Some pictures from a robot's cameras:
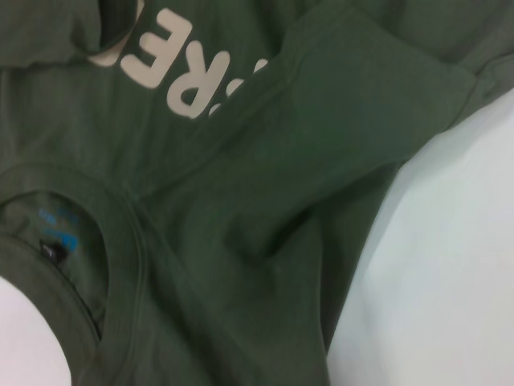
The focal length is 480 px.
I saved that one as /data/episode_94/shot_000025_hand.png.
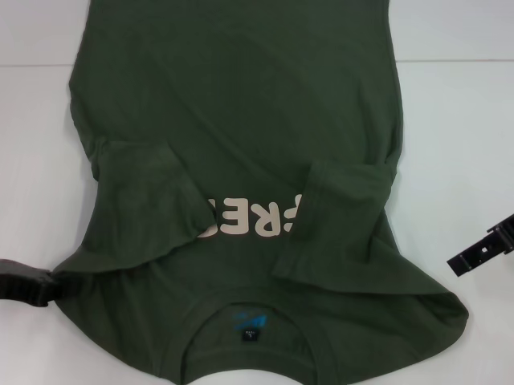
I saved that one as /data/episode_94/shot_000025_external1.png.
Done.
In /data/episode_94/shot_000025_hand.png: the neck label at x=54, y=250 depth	33.6 centimeters
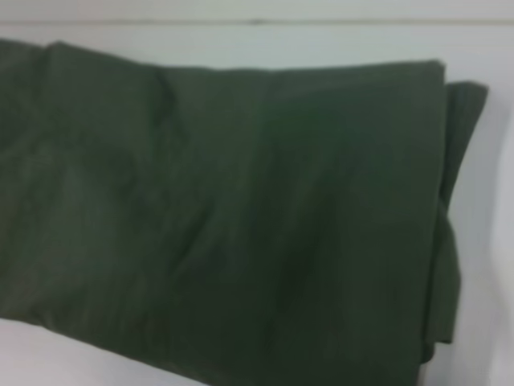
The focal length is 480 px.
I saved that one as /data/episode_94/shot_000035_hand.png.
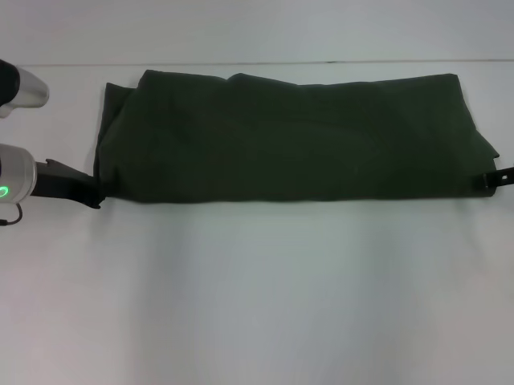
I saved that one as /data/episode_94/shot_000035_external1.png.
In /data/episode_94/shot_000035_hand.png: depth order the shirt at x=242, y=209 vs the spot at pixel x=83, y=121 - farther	The spot at pixel x=83, y=121
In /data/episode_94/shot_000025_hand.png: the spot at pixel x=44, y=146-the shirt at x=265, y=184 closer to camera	The shirt at x=265, y=184
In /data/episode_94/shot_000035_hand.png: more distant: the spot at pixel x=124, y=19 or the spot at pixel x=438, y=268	The spot at pixel x=124, y=19
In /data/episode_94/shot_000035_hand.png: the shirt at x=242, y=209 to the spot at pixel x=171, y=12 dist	23.6 centimeters
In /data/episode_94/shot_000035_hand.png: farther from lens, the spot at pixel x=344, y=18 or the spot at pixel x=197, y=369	The spot at pixel x=344, y=18
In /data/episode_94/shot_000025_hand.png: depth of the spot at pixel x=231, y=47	33.3 centimeters
